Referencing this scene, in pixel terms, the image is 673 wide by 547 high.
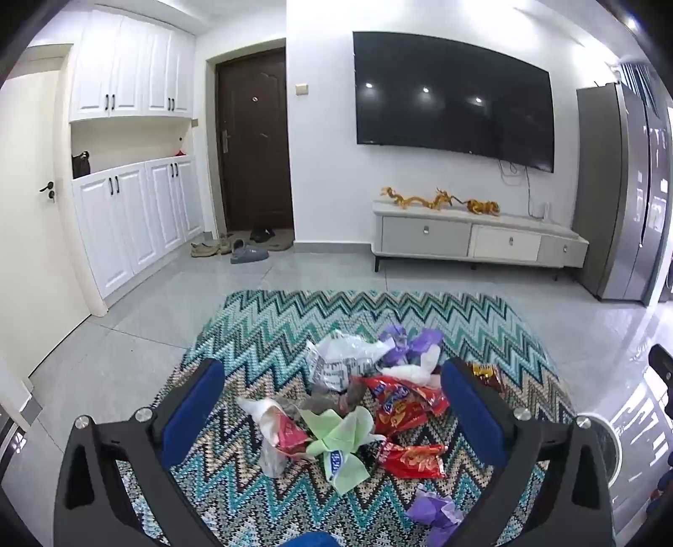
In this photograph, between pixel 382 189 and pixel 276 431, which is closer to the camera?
pixel 276 431

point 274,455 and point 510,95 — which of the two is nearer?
point 274,455

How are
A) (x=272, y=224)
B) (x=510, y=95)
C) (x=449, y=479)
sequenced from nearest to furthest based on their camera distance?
1. (x=449, y=479)
2. (x=510, y=95)
3. (x=272, y=224)

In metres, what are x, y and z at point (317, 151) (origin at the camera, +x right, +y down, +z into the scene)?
(-0.109, -0.932, 1.654)

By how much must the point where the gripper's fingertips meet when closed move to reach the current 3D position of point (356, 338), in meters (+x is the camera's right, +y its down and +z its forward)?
(0.030, 0.036, 0.199)

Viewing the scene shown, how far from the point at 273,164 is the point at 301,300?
2.215 meters

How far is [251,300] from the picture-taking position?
0.510m

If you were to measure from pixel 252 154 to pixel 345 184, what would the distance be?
47.47 inches

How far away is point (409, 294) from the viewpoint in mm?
504

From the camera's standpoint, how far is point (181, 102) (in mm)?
1692

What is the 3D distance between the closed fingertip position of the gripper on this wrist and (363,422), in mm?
114

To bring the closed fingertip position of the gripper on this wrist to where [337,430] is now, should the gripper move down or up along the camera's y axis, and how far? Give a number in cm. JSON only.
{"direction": "down", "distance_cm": 9.3}

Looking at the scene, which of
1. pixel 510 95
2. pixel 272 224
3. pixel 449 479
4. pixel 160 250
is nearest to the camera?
pixel 449 479

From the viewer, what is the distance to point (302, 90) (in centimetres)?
145.4

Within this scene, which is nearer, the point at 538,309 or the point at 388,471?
the point at 388,471

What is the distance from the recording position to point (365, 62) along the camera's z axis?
1.233 metres

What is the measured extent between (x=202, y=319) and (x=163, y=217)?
1224 mm

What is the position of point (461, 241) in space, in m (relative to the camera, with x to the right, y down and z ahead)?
(0.839, -0.272, 1.524)

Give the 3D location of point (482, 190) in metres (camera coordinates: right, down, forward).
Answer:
(1.091, -0.678, 1.568)

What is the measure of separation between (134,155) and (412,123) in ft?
7.214

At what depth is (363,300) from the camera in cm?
49.4

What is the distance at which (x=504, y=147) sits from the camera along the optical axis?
135.9 cm

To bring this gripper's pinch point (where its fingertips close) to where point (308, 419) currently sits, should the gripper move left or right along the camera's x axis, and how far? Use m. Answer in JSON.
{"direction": "left", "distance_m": 0.023}

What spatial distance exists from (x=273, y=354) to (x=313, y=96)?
5.884 feet

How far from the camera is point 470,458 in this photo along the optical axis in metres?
0.203

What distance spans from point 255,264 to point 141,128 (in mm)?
1662

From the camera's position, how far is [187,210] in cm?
216.9
